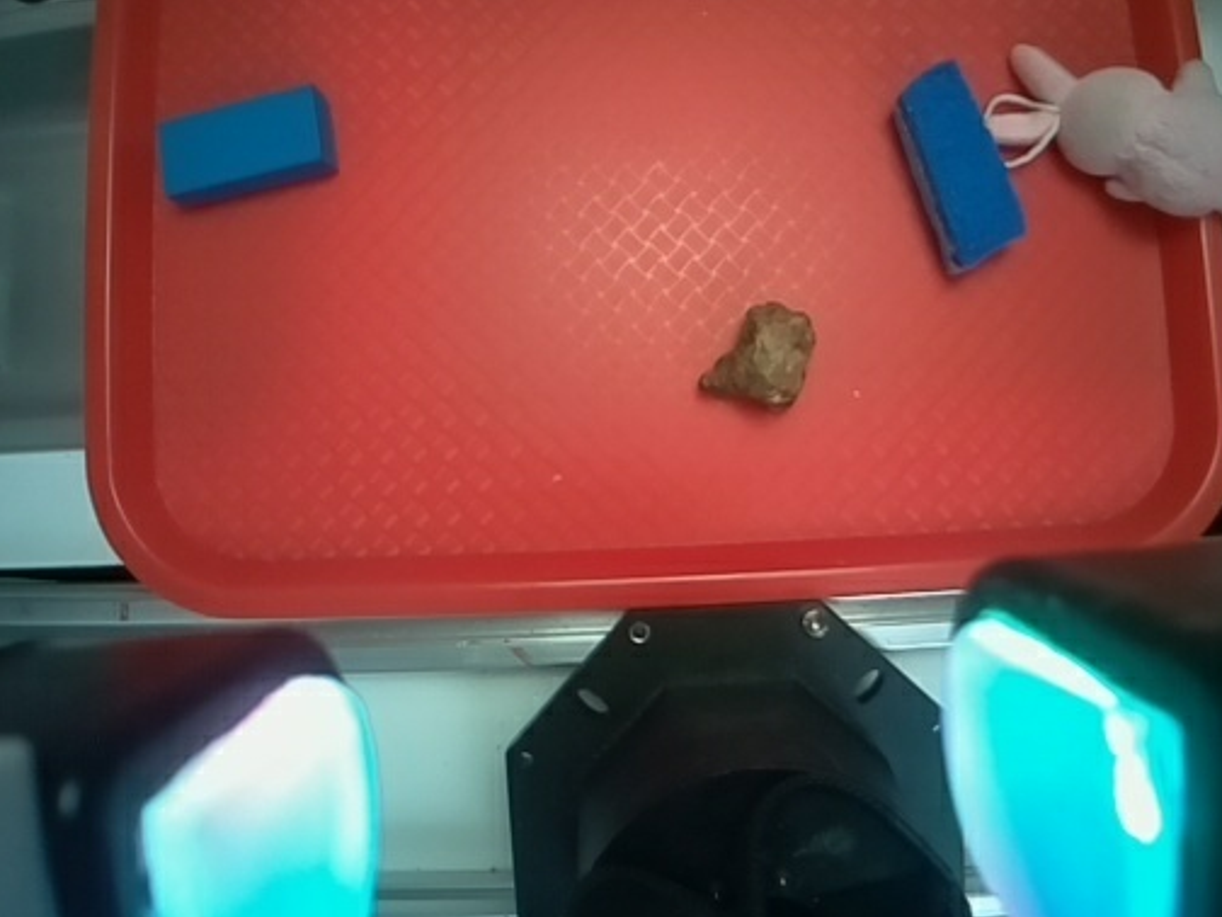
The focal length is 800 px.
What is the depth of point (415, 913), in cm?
28.8
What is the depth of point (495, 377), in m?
0.30
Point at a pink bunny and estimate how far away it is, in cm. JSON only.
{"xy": [1179, 149], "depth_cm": 27.9}
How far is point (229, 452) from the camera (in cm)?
29.7
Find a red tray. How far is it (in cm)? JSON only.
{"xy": [614, 44], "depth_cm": 30.8}
